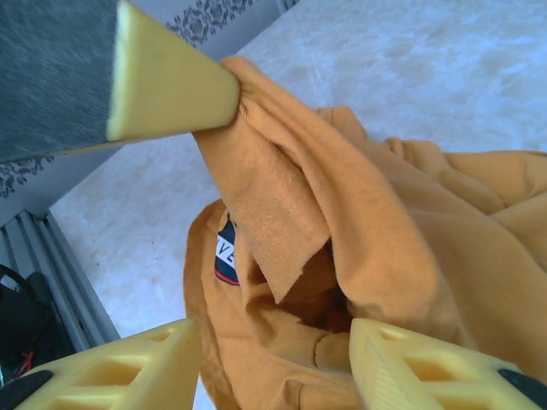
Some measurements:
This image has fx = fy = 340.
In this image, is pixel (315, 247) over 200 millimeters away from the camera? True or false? False
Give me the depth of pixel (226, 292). The camera is 298 millimeters from pixel (226, 292).
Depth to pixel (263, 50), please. Maybe 649 millimeters.
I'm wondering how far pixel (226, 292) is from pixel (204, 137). roughly 208 millimeters
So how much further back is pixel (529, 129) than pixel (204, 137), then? Pixel (529, 129) sits 191 millimeters further back.
